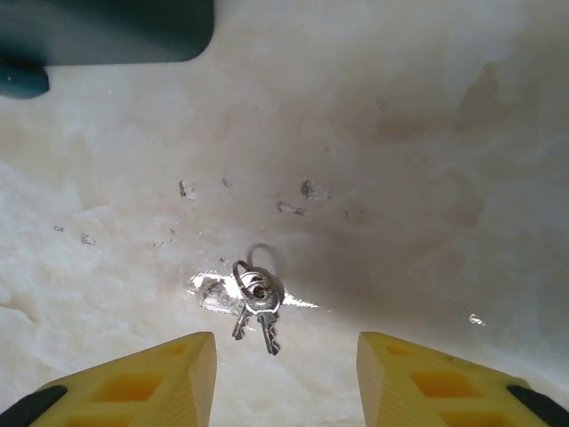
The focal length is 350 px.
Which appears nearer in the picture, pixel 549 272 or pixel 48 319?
pixel 549 272

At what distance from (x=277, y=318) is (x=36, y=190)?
11.9 cm

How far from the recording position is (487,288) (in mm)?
104

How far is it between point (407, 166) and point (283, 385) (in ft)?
0.302

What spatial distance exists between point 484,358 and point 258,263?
0.079 m

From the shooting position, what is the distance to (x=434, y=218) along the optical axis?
0.105 metres

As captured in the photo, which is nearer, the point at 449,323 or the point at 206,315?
the point at 449,323

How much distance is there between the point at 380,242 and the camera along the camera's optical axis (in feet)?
0.365

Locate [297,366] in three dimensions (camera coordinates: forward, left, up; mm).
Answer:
(129, -5, -55)

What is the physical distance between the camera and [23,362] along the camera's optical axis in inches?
6.94

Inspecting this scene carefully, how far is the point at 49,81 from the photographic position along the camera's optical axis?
0.452 feet

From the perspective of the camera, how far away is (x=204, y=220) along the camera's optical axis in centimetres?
12.9

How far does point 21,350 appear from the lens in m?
0.175

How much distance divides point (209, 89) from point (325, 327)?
0.300 feet

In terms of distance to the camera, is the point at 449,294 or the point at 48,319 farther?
the point at 48,319

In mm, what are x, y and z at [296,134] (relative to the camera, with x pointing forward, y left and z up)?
(113, -4, 27)

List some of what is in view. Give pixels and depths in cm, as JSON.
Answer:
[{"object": "counter", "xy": [427, 178], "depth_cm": 10.3}]

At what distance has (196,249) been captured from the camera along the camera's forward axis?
13.2 centimetres
